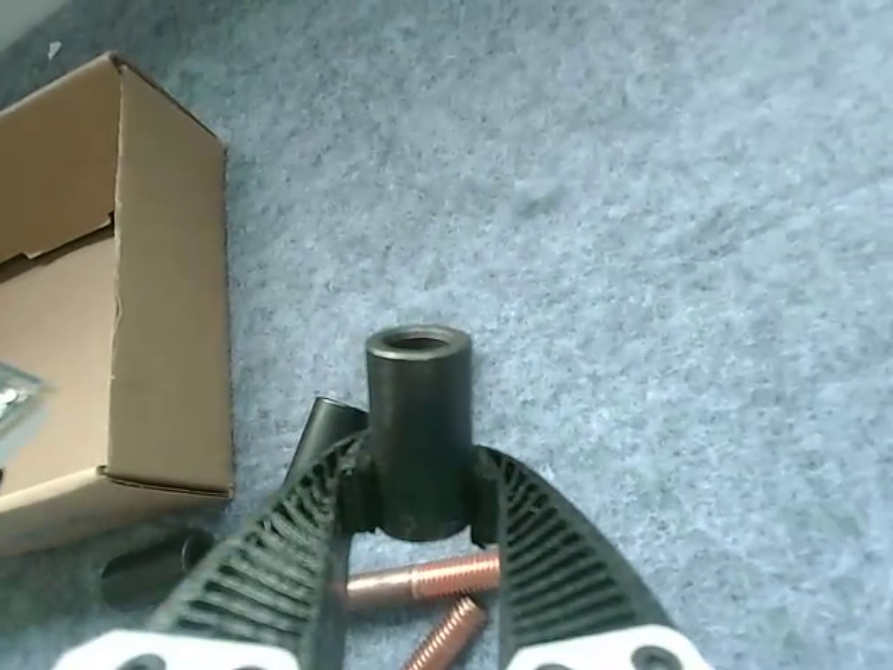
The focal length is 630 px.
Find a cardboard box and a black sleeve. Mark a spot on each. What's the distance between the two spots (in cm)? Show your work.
Cardboard box: pixel (166, 307), depth ~ 20.7 cm
Black sleeve: pixel (416, 406), depth ~ 10.7 cm
Difference in the image plane ~ 9.1 cm
Depth difference = 20.7 - 10.7 = 10.0 cm
Total distance = sqrt(difference in the image plane**2 + depth difference**2) = sqrt(9.1**2 + 10.0**2) = 13.5 cm
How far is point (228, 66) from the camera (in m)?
0.282
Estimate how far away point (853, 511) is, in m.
0.145
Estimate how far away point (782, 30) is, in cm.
18.8
